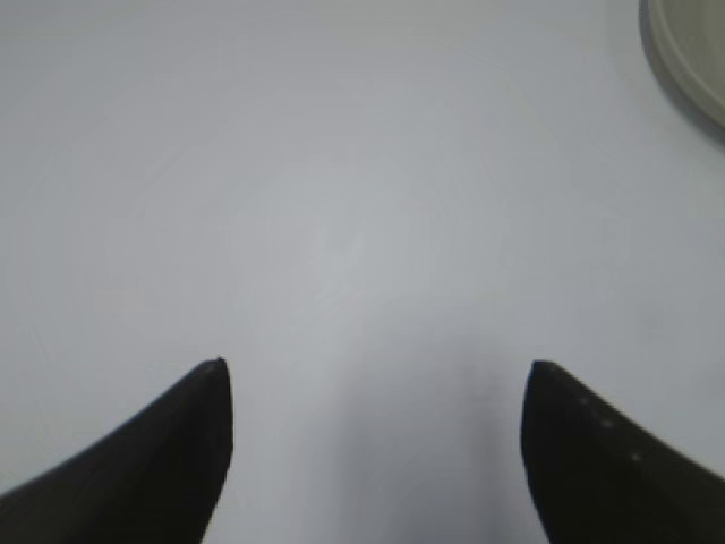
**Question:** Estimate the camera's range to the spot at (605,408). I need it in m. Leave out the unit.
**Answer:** 0.097

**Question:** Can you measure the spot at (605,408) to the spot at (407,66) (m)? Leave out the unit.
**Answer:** 0.311

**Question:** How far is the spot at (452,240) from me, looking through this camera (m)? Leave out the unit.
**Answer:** 0.338

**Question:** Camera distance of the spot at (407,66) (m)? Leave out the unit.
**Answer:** 0.368

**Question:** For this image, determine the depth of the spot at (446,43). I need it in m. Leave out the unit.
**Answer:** 0.370

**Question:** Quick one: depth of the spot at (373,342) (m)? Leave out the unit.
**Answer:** 0.326

